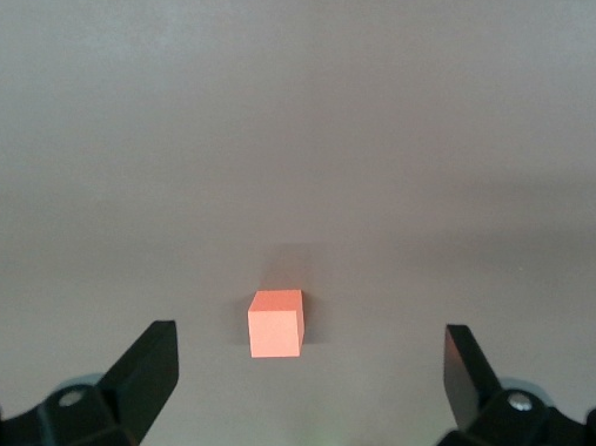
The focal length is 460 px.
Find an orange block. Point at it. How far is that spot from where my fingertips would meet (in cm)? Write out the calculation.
Where the fingertips would meet: at (315, 332), depth ≈ 16.4 cm
Orange block: at (275, 312), depth ≈ 56.2 cm
Ahead = object depth − fingertip depth = 56.2 − 16.4 = 39.8 cm
Right of the fingertips ≈ -7.5 cm
Down from the fingertips ≈ 12.0 cm
Distance = √(ahead² + right² + down²) = √(39.8² + (-7.5)² + 12.0²) = 42.2 cm
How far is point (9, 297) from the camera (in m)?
0.618
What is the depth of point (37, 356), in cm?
63.6
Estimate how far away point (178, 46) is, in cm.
55.1
